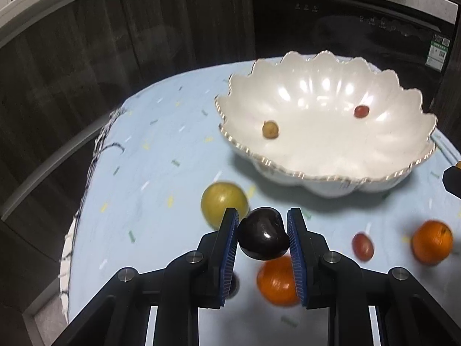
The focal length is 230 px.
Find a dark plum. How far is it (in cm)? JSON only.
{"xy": [263, 234], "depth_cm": 10.6}
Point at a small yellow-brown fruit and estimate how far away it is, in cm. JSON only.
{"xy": [270, 129], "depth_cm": 30.0}
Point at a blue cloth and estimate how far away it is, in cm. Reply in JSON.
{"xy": [161, 164], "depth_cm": 29.4}
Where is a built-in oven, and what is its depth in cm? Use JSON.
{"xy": [354, 26], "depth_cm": 48.0}
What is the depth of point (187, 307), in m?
0.050
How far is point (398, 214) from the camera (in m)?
0.220
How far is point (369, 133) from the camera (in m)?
0.307
